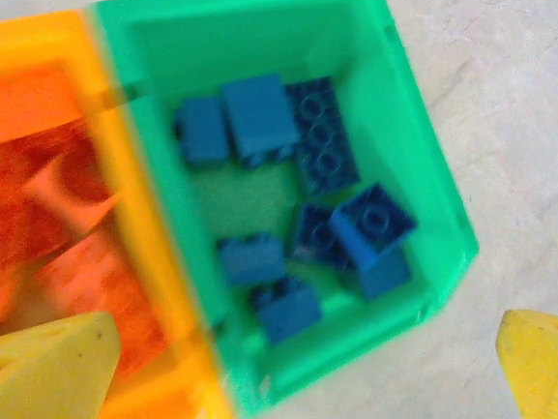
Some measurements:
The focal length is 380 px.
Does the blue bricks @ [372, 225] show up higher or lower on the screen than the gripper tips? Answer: higher
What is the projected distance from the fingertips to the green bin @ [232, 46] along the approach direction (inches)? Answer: about 5.2in
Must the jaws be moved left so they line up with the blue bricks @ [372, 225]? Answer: no
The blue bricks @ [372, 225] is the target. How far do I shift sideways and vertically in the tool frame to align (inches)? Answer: right 1.3in, down 1.0in
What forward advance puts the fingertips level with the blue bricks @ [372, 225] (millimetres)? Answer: about 92mm
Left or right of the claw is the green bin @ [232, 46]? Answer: left
